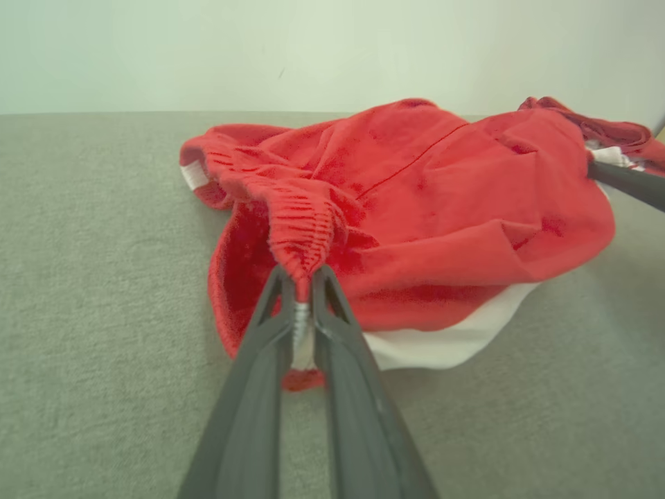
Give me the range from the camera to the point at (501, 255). ~13.9cm
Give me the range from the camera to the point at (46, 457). ~10.4cm
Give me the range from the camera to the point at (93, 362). ~13.1cm
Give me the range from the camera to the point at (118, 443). ~11.4cm
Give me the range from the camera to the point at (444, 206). ~18.9cm
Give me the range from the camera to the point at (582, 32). ~77.7cm
